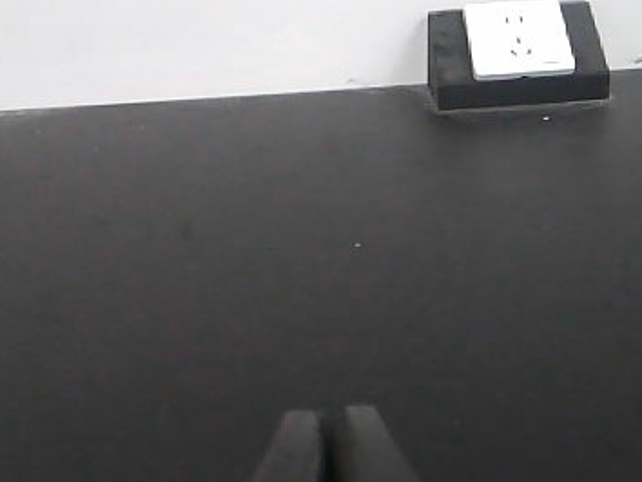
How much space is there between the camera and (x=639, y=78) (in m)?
0.820

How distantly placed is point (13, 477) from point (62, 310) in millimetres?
140

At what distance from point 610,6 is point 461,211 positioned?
366 millimetres

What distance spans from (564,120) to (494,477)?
445mm

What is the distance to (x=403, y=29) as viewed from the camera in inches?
32.86

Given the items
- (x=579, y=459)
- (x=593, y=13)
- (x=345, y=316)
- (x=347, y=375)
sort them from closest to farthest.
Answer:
(x=579, y=459), (x=347, y=375), (x=345, y=316), (x=593, y=13)

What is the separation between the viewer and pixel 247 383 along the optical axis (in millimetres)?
416

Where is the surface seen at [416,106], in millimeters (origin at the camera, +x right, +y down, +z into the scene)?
(86, -122, 792)

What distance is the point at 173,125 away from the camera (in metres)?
0.783

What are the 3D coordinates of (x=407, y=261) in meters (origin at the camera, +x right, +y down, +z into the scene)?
(0.051, 0.012, 0.518)

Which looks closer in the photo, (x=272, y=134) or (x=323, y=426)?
(x=323, y=426)

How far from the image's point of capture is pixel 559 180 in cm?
61.5

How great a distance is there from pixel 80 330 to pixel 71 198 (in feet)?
0.646

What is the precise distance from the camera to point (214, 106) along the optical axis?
834mm

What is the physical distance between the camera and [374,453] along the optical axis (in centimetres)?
10.3

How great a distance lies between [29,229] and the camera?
0.601m

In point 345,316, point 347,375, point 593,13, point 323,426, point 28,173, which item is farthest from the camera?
point 593,13

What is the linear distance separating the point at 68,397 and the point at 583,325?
0.829ft

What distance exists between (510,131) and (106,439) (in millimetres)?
444

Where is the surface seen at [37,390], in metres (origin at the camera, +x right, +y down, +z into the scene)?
(-0.135, 0.071, 0.424)

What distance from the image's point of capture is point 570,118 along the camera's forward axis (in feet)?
2.392

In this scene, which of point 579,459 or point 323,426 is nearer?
point 323,426

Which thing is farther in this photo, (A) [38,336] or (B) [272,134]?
(B) [272,134]
